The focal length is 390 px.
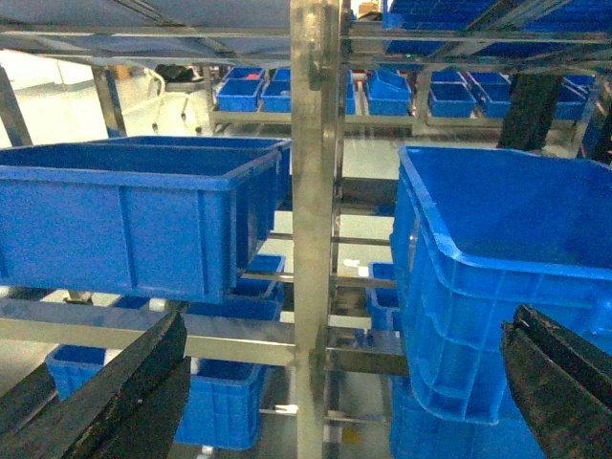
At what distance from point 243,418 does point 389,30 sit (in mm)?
751

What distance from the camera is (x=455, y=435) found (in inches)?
27.76

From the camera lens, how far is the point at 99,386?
0.073 metres

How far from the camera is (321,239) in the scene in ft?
1.268

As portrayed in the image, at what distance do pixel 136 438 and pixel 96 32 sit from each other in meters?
0.676

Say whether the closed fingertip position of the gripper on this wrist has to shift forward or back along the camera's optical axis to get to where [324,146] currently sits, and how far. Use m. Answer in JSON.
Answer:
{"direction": "forward", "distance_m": 0.244}

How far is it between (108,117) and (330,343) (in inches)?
39.28

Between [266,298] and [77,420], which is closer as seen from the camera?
[77,420]

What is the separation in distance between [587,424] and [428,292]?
11.32 inches

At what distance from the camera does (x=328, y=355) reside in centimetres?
46.8

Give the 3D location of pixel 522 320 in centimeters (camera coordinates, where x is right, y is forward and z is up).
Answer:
(5.0, 9.4, -2.0)

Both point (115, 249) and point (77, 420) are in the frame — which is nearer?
point (77, 420)

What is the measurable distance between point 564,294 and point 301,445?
0.450 meters

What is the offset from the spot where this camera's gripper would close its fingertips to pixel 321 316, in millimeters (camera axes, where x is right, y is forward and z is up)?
(-3, 336, -66)

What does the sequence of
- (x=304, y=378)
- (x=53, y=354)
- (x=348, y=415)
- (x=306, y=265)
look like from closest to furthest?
(x=306, y=265), (x=304, y=378), (x=53, y=354), (x=348, y=415)

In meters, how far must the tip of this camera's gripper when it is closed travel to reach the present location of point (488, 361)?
0.268

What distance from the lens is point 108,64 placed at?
3.323 feet

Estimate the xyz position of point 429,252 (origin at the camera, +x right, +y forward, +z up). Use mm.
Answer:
(103, 355, -14)

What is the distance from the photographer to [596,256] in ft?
2.015

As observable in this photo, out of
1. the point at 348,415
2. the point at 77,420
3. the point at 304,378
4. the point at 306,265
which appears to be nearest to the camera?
the point at 77,420

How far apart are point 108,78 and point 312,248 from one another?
0.987 metres

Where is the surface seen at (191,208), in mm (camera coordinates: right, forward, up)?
(-153, 476, 36)

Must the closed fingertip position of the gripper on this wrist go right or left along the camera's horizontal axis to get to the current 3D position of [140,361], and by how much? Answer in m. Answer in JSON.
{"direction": "left", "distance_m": 0.045}

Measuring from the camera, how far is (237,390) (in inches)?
28.45

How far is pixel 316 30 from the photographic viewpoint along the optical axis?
300 mm

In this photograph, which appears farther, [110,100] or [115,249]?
[110,100]

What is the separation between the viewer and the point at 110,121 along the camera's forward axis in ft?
3.626
